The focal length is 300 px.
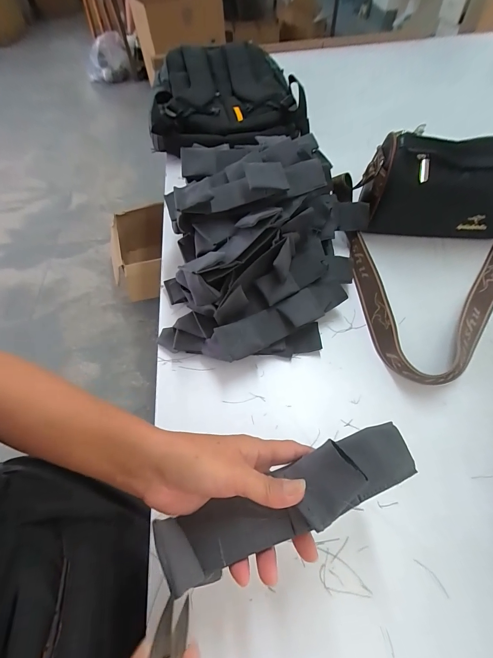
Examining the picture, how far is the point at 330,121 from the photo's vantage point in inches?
32.96

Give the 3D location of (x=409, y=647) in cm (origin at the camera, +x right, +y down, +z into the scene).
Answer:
(13.8, 27.0, 25.9)

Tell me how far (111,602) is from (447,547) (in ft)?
1.077

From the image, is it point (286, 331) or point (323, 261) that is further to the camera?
point (323, 261)

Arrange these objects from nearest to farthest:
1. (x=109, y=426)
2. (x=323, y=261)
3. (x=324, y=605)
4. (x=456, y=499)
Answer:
(x=109, y=426), (x=324, y=605), (x=456, y=499), (x=323, y=261)

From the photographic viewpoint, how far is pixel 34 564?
25.1 cm

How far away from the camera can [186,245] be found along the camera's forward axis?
0.452 m

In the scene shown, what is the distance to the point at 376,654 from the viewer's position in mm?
257

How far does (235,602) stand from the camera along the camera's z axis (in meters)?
0.276

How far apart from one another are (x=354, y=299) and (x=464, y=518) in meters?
0.286

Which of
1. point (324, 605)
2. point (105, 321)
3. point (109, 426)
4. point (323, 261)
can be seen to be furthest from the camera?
point (105, 321)

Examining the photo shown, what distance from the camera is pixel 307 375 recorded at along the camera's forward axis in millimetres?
402

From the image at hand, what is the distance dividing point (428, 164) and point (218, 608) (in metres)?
0.585

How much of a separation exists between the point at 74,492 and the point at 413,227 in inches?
23.98

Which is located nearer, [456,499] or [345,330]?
[456,499]

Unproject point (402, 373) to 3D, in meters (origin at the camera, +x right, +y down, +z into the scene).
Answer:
(0.198, 0.056, 0.387)

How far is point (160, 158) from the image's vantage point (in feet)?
7.878

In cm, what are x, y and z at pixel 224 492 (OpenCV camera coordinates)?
(-1.5, 11.1, 20.7)

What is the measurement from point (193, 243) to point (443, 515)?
44.5cm

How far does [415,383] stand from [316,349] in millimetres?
132

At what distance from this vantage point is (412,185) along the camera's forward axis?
0.459 meters

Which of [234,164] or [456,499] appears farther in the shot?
[234,164]

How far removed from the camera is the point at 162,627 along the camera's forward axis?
0.177m
